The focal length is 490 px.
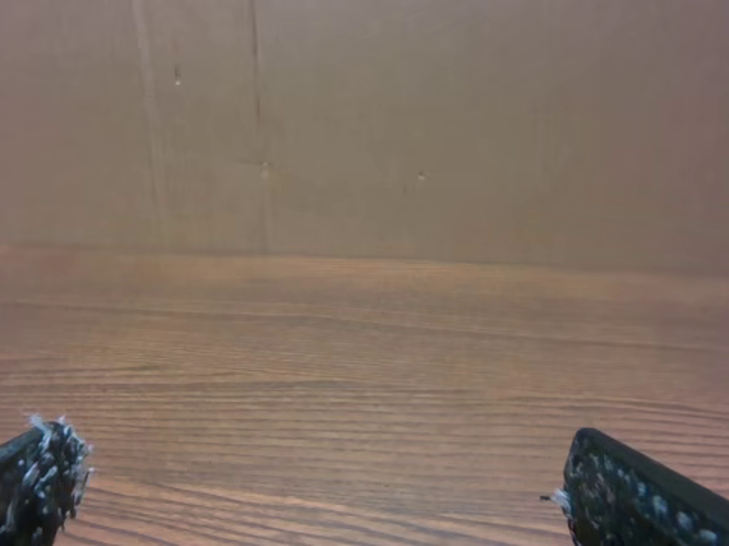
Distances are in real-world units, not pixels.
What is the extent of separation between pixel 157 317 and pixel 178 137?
23.9 centimetres

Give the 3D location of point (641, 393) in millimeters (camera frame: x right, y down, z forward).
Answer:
(219, 96, 406)

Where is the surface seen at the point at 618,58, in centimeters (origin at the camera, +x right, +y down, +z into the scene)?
(26.3, -22.4, 52.8)

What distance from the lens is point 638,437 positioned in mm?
362

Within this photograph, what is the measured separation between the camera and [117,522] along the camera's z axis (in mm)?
282

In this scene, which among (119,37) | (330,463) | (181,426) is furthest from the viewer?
(119,37)

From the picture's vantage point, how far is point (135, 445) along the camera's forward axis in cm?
33.9

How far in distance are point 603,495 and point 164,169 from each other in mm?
632

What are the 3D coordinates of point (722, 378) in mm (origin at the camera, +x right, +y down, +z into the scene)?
(295, 87, 428)

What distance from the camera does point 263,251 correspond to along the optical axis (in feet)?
2.137

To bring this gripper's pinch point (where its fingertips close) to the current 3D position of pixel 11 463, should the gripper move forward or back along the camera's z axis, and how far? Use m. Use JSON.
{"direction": "back", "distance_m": 0.023}

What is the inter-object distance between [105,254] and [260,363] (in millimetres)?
357

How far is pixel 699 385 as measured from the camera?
16.39 inches

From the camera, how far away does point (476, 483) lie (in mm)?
320

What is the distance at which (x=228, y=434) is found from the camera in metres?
0.351

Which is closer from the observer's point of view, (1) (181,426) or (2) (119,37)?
(1) (181,426)

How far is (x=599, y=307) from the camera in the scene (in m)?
0.535

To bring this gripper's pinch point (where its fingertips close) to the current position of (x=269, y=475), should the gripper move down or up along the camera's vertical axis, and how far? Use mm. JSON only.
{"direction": "down", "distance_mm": 99}

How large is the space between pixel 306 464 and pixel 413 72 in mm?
424

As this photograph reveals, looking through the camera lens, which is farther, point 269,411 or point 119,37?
point 119,37

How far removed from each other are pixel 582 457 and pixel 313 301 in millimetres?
452

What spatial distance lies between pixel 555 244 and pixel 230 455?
18.10 inches

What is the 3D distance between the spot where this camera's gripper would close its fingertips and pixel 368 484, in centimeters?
24.4

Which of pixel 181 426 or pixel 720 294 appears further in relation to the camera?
pixel 720 294

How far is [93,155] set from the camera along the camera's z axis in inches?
24.25

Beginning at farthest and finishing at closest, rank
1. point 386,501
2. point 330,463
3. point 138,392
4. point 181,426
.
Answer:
point 138,392, point 181,426, point 330,463, point 386,501

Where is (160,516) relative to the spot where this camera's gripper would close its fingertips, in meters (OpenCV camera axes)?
(-0.116, 0.113, 0.193)
